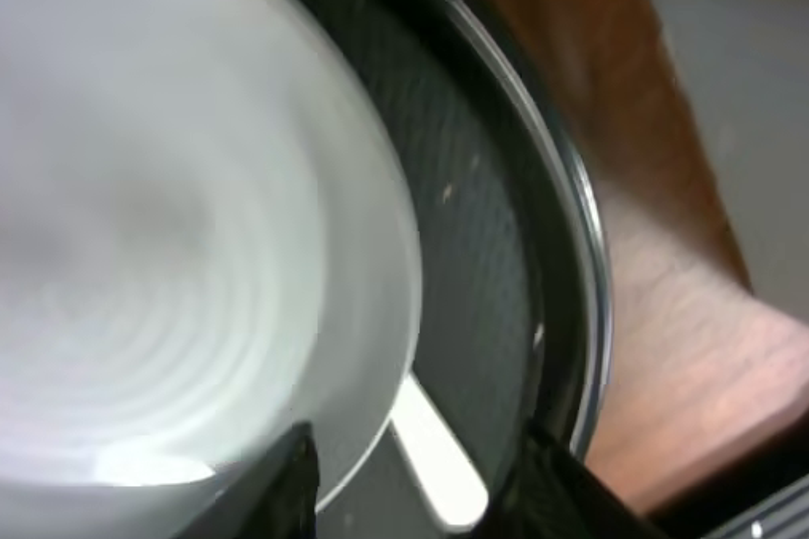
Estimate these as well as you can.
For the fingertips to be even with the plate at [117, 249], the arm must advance 5.5 cm.
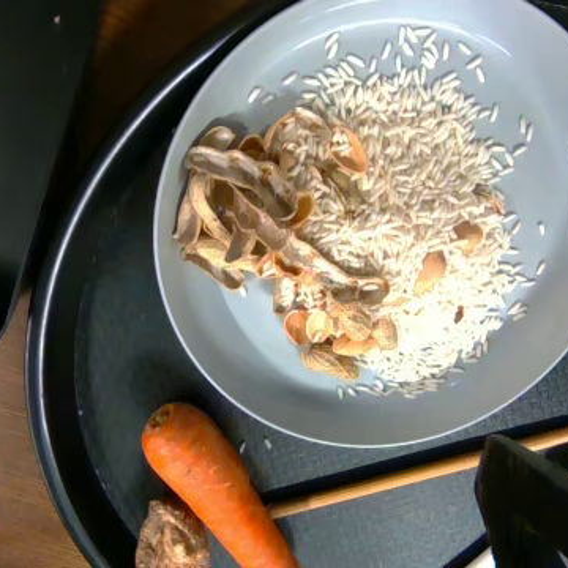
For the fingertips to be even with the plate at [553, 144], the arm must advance 14.1 cm.
